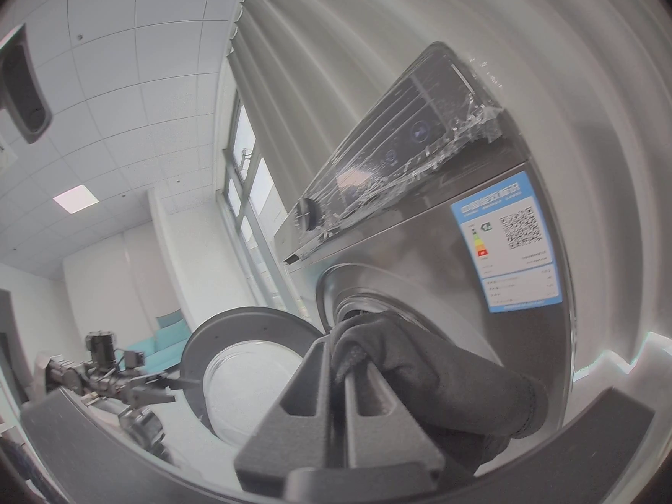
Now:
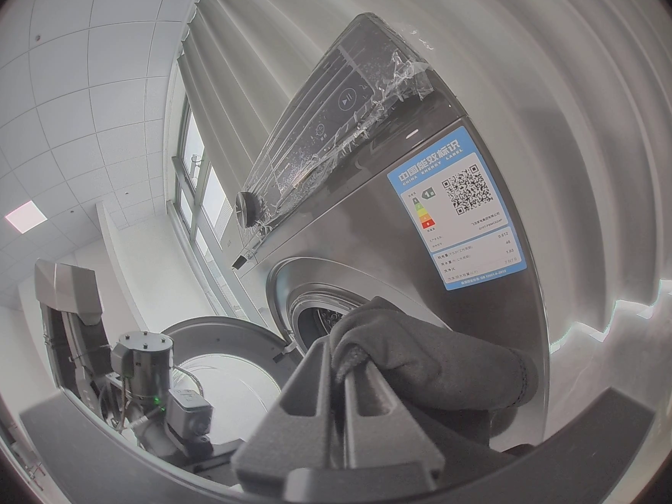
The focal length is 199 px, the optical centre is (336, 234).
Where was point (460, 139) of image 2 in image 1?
[520, 183]
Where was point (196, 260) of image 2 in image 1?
[241, 247]
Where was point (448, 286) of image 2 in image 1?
[491, 309]
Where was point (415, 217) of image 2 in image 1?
[471, 246]
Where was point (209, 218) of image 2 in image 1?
[255, 207]
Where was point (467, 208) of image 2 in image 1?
[518, 244]
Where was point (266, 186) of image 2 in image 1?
[329, 197]
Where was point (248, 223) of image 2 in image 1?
[308, 227]
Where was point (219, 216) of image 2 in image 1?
[265, 205]
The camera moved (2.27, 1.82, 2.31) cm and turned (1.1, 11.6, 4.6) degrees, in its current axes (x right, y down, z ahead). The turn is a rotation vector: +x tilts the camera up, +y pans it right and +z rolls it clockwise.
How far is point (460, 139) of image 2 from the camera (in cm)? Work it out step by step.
Same point in image 1: (520, 183)
Lens distortion: too large to triangulate
Estimated depth ≈ 10.8 cm
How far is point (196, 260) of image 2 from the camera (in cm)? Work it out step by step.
Same point in image 1: (241, 247)
Lens distortion: too large to triangulate
Estimated depth ≈ 308.5 cm
